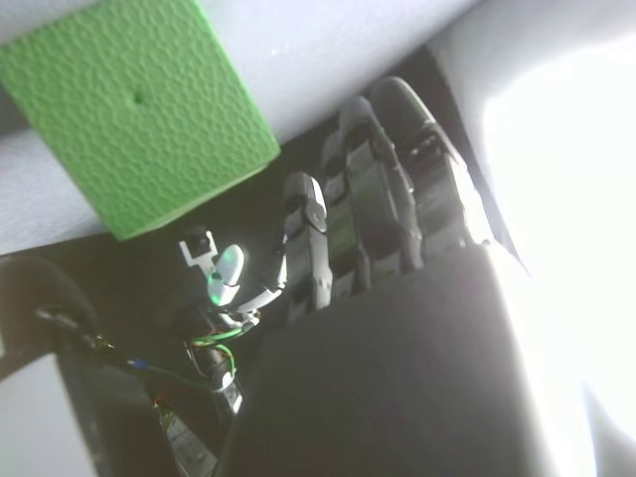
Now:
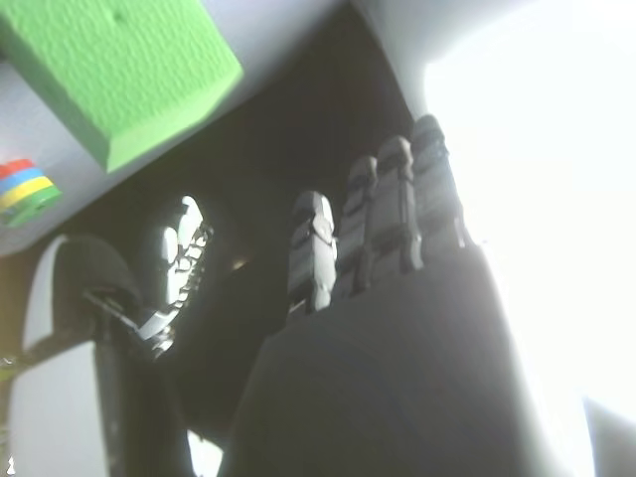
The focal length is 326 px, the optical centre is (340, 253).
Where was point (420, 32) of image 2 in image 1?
[487, 78]
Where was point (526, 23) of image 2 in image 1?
[577, 77]
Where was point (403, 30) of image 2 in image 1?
[472, 76]
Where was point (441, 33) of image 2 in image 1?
[505, 80]
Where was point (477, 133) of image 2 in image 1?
[529, 163]
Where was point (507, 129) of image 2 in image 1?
[556, 161]
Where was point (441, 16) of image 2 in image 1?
[506, 68]
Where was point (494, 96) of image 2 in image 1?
[546, 133]
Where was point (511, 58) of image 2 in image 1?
[563, 103]
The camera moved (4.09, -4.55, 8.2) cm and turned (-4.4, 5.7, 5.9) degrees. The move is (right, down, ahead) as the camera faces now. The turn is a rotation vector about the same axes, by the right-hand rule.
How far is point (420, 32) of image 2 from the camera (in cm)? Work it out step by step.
Same point in image 1: (487, 78)
Lens distortion: small
Without the rotation = (487, 78) rotated by (4.4, -5.7, -5.9) degrees = (435, 39)
Parallax in x = 435 - 420 = 15 px
Pixels from centre = 435 - 340 = 95 px
Depth = (focal length * move right - pixels from centre * move ahead) / parallax = (326 * 4.09 - 95 * 8.2) / 15 = (1333.34 - 779) / 15 = 554.34 / 15 = 37.0 cm
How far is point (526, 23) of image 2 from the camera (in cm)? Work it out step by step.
Same point in image 1: (577, 77)
Lens distortion: small
Without the rotation = (577, 77) rotated by (4.4, -5.7, -5.9) degrees = (521, 34)
Parallax in y = 34 - 23 = 11 px
Pixels from centre = 34 - 253 = -219 px
Depth = (focal length * move down - pixels from centre * move ahead) / parallax = (326 * (-4.55) - (-219) * 8.2) / 11 = (-1483.3 - (-1795.8)) / 11 = 312.5 / 11 = 28.4 cm
